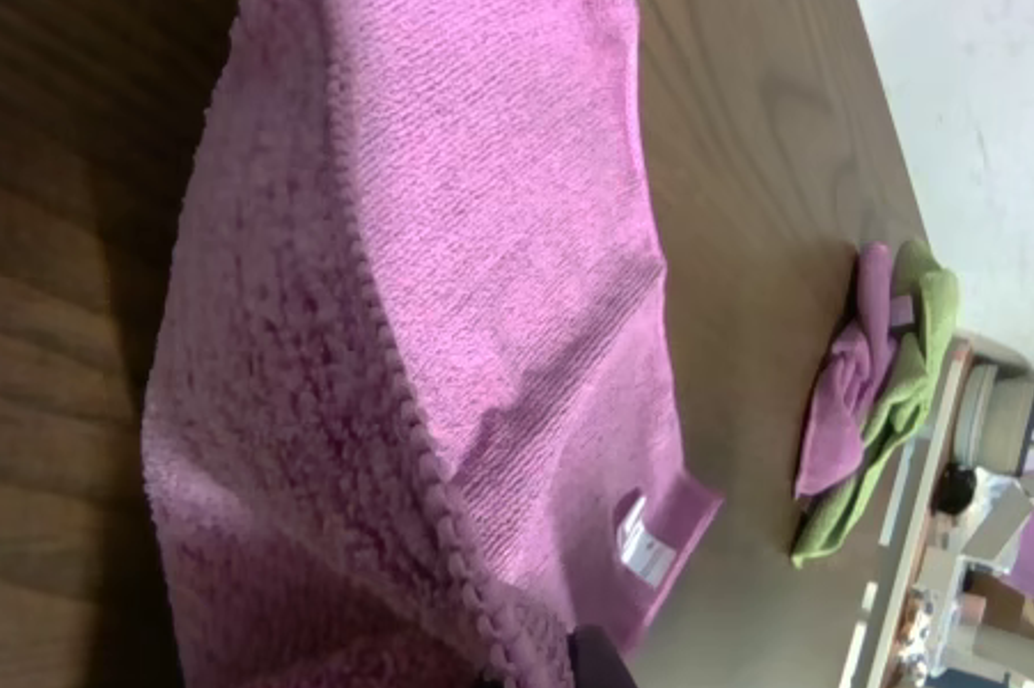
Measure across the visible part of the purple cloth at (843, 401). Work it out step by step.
Real size ≈ 18.7 cm
Endpoints: (816, 494), (889, 253)
Size in the image = √((889 − 816)² + (494 − 253)²) = 252 px
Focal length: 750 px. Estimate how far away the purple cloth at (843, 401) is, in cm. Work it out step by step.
Depth = focal length × real size ÷ size in the image = 750 × 18.7 ÷ 252 = 55.7 cm
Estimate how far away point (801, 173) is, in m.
0.429
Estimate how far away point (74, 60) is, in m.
0.124
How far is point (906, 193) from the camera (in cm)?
66.6
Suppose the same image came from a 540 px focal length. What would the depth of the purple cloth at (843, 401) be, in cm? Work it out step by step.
Depth = focal length × real size ÷ size in the image = 540 × 18.7 ÷ 252 = 40.1 cm
